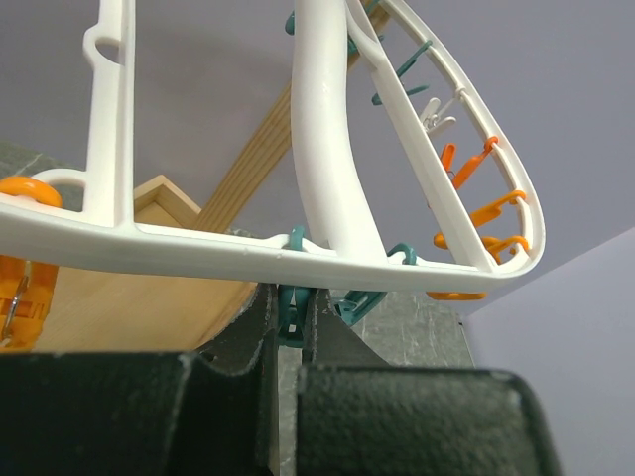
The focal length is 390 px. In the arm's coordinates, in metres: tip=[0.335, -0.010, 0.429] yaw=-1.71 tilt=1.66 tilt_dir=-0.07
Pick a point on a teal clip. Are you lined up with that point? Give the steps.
Teal clip: at (358, 302)
Where the gripper would land if lowered vertically: (300, 286)
Error right in the image ≈ 0.025 m
Error up in the image ≈ 0.001 m
Image right, in the arm's axes = (cos(yaw), sin(yaw)) = (cos(-1.71), sin(-1.71)) = (-0.139, -0.990)
Image up, in the arm's axes = (-sin(yaw), cos(yaw)) = (0.990, -0.139)
Move = error right * image right + error up * image up = 0.025 * (-0.139, -0.990) + 0.001 * (0.990, -0.139) = (-0.002, -0.025) m
Target = tip + move = (0.335, -0.010) + (-0.002, -0.025) = (0.333, -0.035) m
Distance to move = sqrt((-0.002)^2 + (-0.025)^2) = 0.025 m
Lined up (within 0.02 m)? 0.025 >= 0.02, so no
